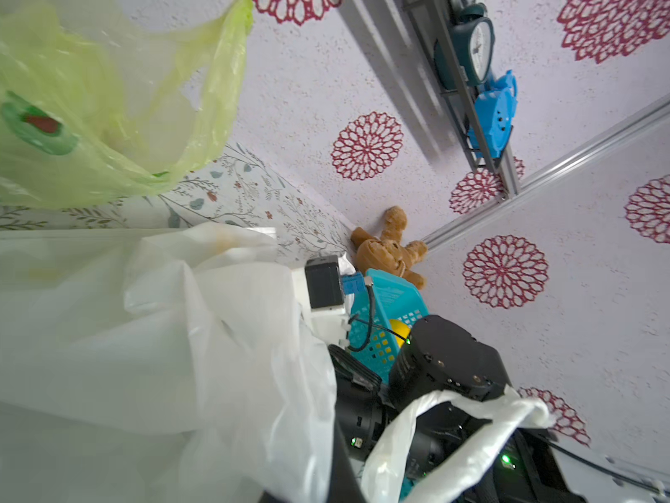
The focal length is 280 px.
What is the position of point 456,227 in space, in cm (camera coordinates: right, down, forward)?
(38.3, -7.3, 92.3)

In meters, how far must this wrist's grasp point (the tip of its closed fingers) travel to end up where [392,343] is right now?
0.319

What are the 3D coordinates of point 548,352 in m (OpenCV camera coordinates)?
(0.519, 0.230, 0.721)

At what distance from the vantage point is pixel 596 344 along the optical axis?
2.217 feet

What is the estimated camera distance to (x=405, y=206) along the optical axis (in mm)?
816

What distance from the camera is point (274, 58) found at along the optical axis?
17.99 inches

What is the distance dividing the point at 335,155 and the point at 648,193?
29.61 inches

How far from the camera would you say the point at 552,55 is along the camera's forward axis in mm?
575

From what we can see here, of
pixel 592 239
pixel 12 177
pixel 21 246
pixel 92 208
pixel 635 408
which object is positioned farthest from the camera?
pixel 592 239

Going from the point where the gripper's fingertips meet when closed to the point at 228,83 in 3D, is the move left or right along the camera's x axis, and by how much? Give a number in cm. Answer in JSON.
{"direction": "left", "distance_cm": 7.6}

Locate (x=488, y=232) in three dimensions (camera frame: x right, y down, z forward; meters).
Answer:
(0.473, -0.055, 0.905)

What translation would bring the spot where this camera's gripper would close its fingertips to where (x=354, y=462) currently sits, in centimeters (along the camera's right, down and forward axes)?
(1.8, 8.4, 9.7)

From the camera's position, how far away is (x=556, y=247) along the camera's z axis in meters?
0.784

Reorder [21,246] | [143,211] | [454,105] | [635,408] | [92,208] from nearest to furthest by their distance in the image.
[21,246] → [92,208] → [143,211] → [454,105] → [635,408]

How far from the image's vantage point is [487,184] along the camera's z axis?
827 millimetres

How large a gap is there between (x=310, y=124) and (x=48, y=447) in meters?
0.548

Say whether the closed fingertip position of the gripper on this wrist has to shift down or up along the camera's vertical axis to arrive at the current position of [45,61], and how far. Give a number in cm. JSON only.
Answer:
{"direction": "up", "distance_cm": 15.4}

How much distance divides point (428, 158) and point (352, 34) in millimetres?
339

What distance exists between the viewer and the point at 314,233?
574 mm

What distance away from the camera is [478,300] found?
86.0 centimetres

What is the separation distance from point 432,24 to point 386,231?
48.6 cm

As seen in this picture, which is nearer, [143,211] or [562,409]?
[143,211]

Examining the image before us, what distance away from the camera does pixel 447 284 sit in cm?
93.1

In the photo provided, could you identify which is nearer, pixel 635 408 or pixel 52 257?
pixel 52 257

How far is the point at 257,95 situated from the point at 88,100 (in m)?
0.356

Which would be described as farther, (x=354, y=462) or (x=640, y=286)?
(x=640, y=286)

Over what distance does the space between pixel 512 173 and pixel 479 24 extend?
460mm
